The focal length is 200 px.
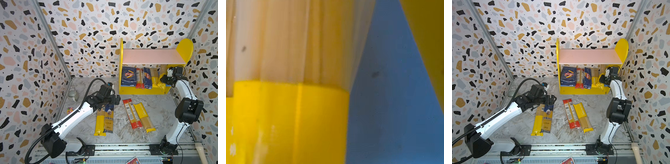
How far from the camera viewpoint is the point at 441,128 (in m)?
0.148

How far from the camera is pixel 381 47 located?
6.49 inches

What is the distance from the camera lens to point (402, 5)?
6.80 inches

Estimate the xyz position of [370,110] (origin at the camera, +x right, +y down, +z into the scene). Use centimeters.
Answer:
(2.3, 1.9, 15.3)

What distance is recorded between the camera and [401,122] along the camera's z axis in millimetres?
150

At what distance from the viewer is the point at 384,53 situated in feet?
0.537

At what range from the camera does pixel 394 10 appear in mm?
173

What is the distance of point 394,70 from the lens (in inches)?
6.29

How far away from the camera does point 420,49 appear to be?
0.162 metres

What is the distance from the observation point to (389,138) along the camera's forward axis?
147 millimetres
